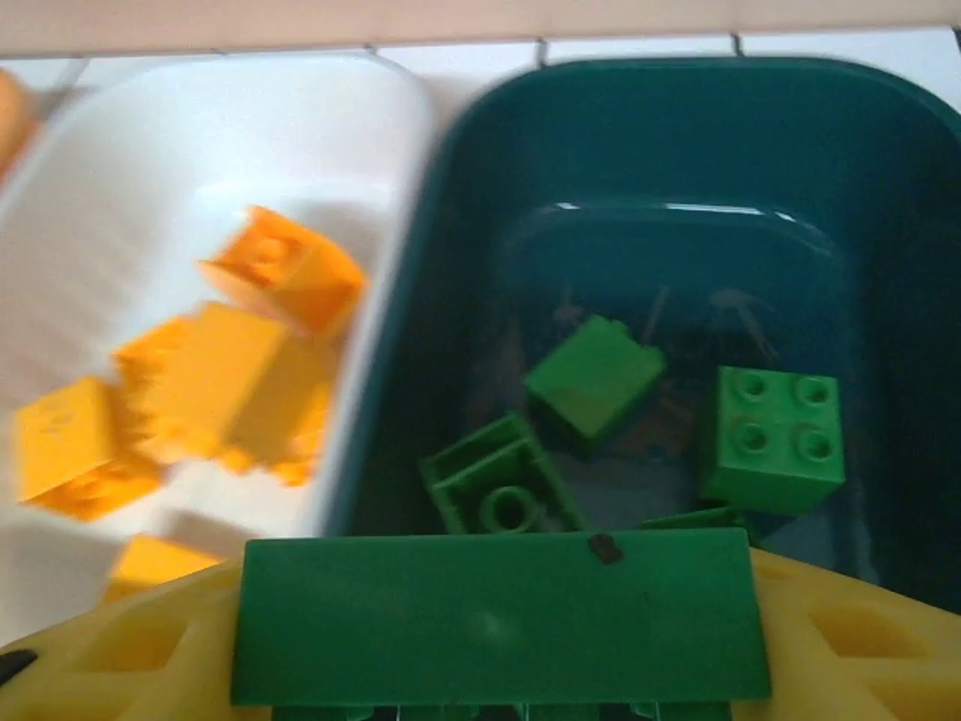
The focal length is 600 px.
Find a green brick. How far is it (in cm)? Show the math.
Position in the image: (496, 616)
Edge pixels: (236, 625), (759, 615)
Apparent span = √((759 − 236)² + (625 − 615)²) = 523 px
Actual span ≈ 6.1 cm
Distance = focal length × actual span / apparent span = 600 × 6.1 / 523 = 7.0 cm
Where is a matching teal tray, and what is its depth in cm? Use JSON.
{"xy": [676, 122], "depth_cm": 21.8}
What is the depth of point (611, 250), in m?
0.24
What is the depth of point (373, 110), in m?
0.24
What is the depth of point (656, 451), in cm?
20.4
